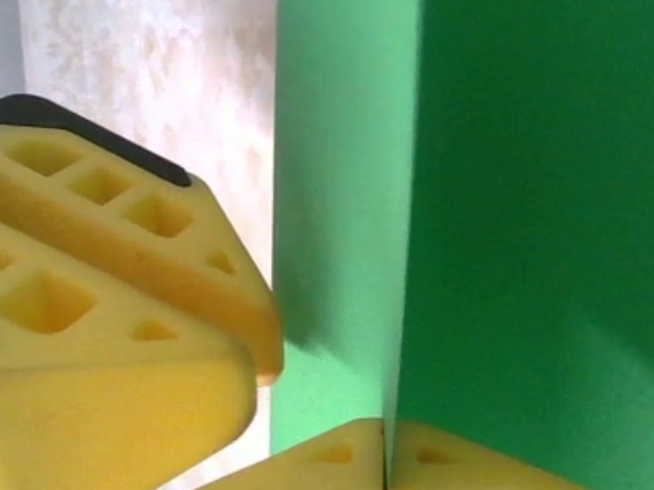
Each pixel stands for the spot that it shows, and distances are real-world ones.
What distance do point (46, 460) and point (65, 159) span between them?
0.057 m

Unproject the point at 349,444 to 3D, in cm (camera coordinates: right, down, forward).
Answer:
(0.3, 2.4, 8.4)

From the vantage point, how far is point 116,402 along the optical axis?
0.290ft

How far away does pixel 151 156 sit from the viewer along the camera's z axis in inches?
5.09

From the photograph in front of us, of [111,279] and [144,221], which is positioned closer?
[111,279]

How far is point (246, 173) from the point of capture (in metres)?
0.223

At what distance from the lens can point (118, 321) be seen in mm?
93

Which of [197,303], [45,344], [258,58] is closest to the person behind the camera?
[45,344]

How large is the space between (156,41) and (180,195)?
18.2 cm

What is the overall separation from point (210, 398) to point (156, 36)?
0.727ft

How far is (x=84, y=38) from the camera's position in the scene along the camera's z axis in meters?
0.392

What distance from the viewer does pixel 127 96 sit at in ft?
1.090

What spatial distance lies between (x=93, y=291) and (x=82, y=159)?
3.5cm

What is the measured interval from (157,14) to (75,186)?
181 mm

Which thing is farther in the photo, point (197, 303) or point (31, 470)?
point (197, 303)

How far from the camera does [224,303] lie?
0.352 feet

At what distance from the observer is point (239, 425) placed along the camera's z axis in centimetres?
9.9

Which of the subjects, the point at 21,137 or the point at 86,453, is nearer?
the point at 86,453

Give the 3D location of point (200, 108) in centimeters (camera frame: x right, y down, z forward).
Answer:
(-4.6, -5.0, 24.9)

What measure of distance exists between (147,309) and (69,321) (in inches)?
0.46

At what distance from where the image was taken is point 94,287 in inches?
3.80

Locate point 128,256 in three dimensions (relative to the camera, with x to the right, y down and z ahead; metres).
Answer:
(-0.031, 0.002, 0.110)

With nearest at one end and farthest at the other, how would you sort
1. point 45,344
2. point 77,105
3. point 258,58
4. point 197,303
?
point 45,344, point 197,303, point 258,58, point 77,105
